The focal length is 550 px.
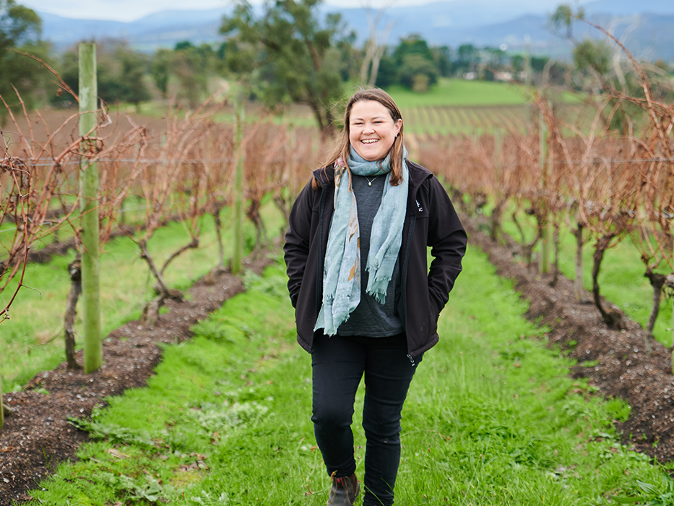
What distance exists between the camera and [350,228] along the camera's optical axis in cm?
214

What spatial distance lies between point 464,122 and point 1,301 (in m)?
50.8

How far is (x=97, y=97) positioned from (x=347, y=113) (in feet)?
7.87

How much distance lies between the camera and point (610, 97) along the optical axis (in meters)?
3.95

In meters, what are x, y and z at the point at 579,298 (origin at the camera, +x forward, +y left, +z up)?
(6.05, -2.72, -0.51)

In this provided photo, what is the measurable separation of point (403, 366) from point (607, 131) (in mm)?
4233

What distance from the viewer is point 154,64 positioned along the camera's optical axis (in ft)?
131

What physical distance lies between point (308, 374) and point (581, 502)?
8.04 ft

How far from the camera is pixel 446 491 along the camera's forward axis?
270 cm

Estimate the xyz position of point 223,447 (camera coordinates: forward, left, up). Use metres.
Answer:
(3.37, 0.68, -1.18)

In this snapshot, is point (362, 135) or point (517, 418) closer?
point (362, 135)

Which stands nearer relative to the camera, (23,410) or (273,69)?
(23,410)

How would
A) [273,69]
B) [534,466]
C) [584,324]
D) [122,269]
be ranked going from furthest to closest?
1. [273,69]
2. [122,269]
3. [584,324]
4. [534,466]

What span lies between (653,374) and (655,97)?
2.38 metres

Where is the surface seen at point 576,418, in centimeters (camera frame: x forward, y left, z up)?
(367, -163, -112)

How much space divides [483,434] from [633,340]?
81.9 inches

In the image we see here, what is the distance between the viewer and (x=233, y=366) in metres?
4.95

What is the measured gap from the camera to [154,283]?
24.6ft

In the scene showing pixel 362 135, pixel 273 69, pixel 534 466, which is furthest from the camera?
pixel 273 69

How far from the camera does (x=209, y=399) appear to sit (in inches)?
164

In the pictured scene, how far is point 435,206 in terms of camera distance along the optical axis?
2.24 m

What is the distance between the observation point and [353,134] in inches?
86.9

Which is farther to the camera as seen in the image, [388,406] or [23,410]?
[23,410]
